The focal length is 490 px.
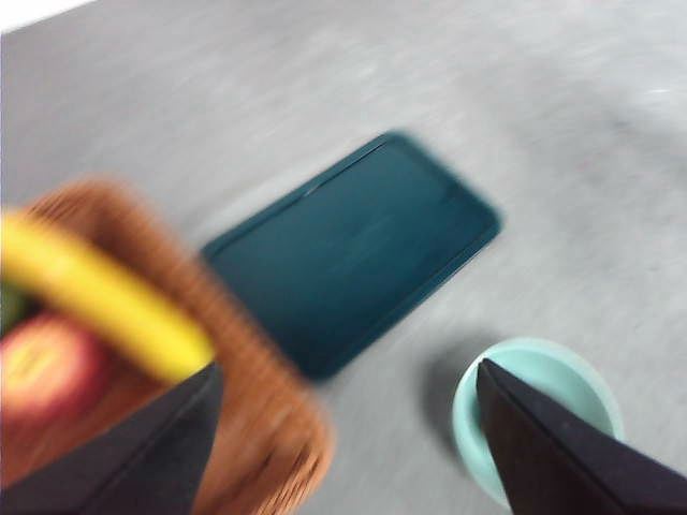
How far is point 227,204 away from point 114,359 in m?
0.170

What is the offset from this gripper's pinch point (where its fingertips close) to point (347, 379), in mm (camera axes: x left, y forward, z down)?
(5, 277, 70)

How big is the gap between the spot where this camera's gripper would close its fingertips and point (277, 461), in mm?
247

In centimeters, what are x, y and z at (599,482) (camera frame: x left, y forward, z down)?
(-3.6, 7.2, 3.3)

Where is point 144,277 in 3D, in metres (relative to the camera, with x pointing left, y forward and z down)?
(0.168, 0.396, 0.016)

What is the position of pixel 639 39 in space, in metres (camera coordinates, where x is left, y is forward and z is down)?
(-0.400, 0.679, -0.305)

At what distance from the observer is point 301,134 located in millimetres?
518

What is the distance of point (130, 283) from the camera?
1.249ft

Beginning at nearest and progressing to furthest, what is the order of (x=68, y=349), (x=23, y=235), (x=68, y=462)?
(x=68, y=462), (x=68, y=349), (x=23, y=235)

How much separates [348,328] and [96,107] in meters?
0.345

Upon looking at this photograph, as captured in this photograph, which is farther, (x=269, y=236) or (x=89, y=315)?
(x=269, y=236)

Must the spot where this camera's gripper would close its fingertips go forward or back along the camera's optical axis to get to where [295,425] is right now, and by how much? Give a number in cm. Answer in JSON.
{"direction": "forward", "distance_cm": 20.3}

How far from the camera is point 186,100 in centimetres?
52.0

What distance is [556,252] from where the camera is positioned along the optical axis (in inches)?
19.19

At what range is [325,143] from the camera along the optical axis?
0.517 m

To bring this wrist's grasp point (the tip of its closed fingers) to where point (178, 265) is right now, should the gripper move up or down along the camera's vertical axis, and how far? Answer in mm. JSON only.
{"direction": "up", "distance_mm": 24}

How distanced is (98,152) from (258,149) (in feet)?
0.498

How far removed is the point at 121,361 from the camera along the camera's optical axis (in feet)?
1.227

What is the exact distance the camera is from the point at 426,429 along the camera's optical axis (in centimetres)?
39.0

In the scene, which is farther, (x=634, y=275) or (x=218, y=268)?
(x=634, y=275)

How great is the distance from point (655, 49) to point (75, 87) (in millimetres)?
731

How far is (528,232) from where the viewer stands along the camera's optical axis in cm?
49.5

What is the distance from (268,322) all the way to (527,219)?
283mm

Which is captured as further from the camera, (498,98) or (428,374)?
(498,98)

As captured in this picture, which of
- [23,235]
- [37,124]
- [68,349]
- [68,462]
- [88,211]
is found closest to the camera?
[68,462]

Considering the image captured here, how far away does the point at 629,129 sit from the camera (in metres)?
0.587

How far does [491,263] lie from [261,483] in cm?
28.3
